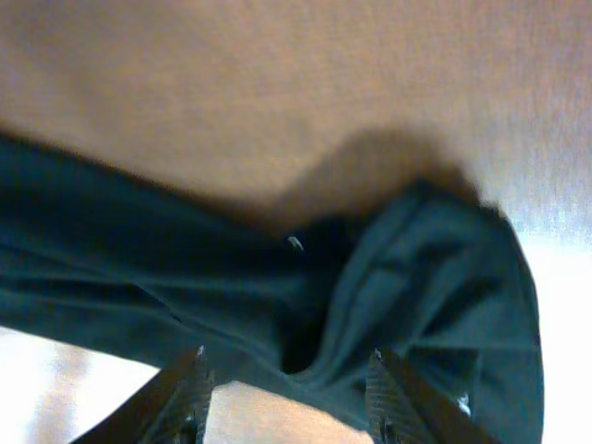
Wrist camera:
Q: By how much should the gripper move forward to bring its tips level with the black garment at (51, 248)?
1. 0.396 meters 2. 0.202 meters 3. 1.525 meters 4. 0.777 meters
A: 2
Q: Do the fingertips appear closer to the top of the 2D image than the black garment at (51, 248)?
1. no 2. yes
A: 1
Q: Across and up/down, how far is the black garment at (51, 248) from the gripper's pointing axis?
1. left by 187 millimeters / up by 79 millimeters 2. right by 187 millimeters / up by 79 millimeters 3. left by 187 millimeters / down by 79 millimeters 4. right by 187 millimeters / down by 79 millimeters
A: 3
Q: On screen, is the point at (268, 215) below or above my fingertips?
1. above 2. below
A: 1
